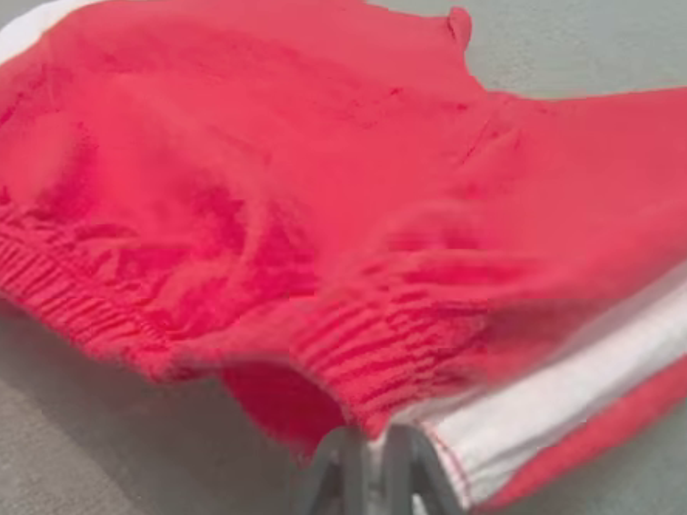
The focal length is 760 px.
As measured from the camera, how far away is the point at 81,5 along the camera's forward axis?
1.100ft

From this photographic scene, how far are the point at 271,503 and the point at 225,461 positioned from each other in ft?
0.058

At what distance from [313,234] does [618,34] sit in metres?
0.309

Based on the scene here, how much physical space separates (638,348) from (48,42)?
0.240 meters

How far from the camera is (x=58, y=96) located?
280 mm

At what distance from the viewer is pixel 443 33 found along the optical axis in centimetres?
39.5

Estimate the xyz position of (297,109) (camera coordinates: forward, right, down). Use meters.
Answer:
(0.319, -0.018, -0.058)

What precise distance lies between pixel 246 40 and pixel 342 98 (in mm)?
51

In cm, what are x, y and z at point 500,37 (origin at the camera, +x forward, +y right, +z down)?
(42.9, 8.3, -11.5)

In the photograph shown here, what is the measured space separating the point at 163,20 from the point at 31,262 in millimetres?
160

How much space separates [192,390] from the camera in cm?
22.3

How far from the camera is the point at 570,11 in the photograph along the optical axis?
0.481 m

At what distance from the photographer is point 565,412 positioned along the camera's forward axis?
0.129m

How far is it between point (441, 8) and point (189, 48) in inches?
6.73

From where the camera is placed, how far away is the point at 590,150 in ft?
0.996

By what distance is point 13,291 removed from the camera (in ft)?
0.665

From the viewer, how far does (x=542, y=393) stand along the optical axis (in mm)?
129

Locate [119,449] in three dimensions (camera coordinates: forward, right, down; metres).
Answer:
(0.205, -0.061, 0.052)
